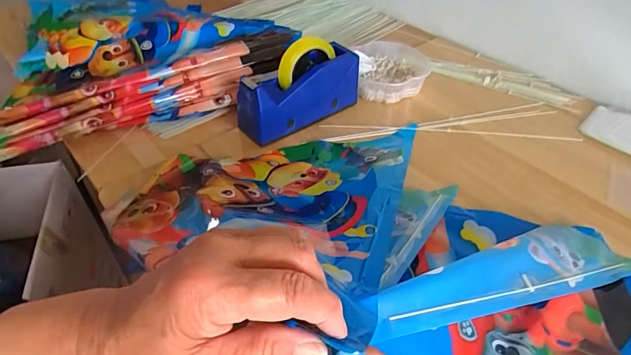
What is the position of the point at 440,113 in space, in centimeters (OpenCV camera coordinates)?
(21.6, -11.1, 71.2)

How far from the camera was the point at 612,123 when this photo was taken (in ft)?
2.29

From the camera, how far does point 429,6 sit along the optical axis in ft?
4.09

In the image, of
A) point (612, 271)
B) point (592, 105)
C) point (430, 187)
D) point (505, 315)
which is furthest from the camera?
point (592, 105)

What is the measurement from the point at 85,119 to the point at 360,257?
474 mm

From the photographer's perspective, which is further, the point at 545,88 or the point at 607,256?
the point at 545,88

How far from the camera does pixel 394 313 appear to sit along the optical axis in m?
0.31

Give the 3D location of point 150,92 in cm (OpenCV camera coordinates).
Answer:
(-26.5, -13.6, 66.1)

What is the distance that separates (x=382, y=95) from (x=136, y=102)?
40.6cm

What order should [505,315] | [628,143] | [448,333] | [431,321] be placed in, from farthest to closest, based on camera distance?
[628,143]
[505,315]
[448,333]
[431,321]

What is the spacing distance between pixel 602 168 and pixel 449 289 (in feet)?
1.40

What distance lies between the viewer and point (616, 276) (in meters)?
0.47

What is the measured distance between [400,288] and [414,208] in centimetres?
21.0

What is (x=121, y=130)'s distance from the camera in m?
0.65

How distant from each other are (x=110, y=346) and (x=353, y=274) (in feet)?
0.72

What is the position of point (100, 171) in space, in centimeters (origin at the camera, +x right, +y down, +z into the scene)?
(-30.9, -0.8, 59.1)

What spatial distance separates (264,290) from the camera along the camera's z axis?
0.576 ft

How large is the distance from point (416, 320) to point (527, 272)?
6.37 inches

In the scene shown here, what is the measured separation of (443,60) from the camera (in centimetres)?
85.1

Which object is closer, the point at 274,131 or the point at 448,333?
the point at 448,333

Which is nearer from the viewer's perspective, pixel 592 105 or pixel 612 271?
pixel 612 271

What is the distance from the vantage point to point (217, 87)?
0.69 m

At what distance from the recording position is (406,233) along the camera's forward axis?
47.1 cm
